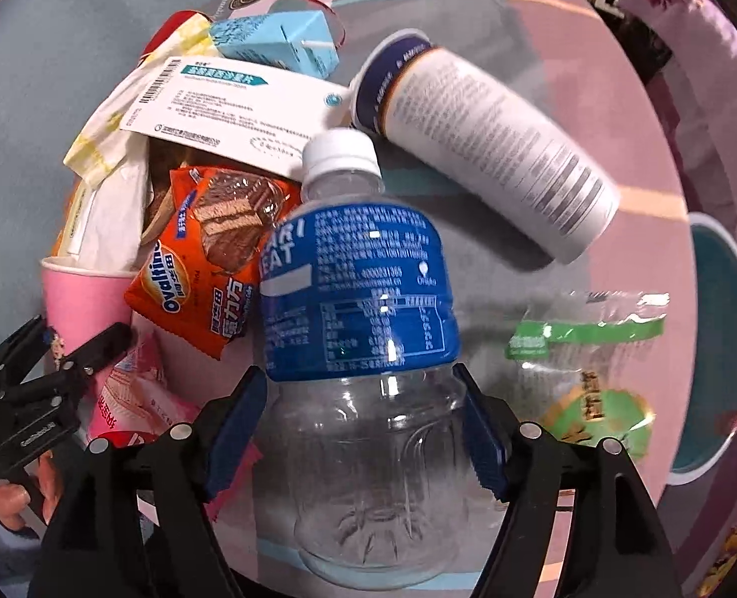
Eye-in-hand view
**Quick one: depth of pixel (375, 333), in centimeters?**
around 7.4 centimeters

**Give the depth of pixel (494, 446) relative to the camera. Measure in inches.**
around 2.8 inches

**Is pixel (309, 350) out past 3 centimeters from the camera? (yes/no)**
yes

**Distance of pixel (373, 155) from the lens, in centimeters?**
around 9.7 centimeters

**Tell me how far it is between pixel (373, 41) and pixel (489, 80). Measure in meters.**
around 0.126 meters

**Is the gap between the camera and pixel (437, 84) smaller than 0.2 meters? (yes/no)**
yes

